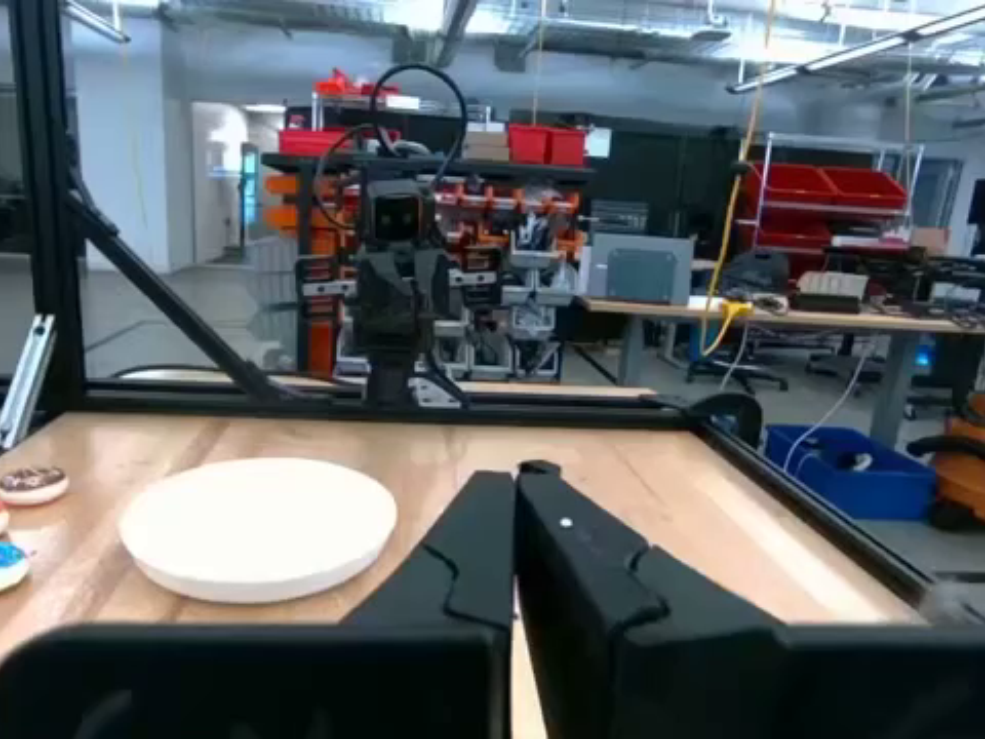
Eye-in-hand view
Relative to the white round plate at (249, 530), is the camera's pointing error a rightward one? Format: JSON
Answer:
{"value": "yes"}
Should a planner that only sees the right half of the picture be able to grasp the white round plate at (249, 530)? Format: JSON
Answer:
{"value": "no"}
